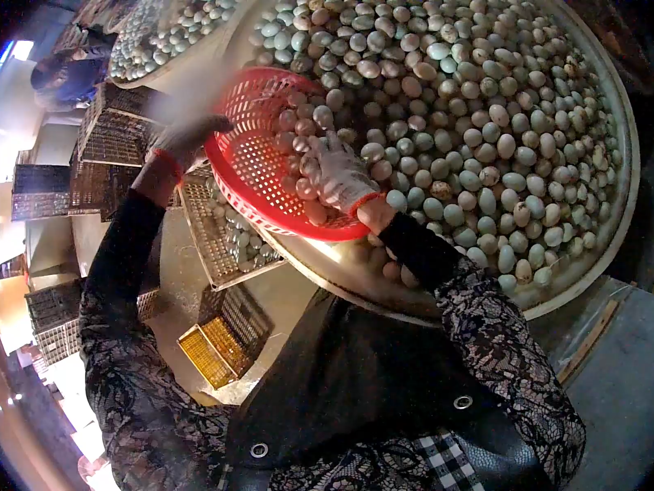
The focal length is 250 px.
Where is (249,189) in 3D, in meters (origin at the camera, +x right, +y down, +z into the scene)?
(-0.142, -0.102, 0.437)

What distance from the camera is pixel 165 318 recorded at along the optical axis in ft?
5.349

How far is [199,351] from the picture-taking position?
1.445 meters

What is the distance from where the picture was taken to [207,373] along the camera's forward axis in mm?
1416

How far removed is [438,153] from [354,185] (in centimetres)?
22.9

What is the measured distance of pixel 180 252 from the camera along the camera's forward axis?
1.531m

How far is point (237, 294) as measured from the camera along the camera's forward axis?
1.467m

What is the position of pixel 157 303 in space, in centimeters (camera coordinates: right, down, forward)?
(-134.0, 44.7, 160.0)

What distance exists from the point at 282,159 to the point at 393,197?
0.800 ft

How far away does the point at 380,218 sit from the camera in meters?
0.356

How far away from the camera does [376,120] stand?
470mm

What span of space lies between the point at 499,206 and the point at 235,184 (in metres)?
0.518

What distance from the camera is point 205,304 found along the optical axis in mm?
1505

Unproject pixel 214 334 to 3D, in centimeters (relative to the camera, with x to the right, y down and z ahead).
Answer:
(-72.8, 56.7, 142.9)

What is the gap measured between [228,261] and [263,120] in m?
0.557

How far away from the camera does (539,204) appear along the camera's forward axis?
35.2cm
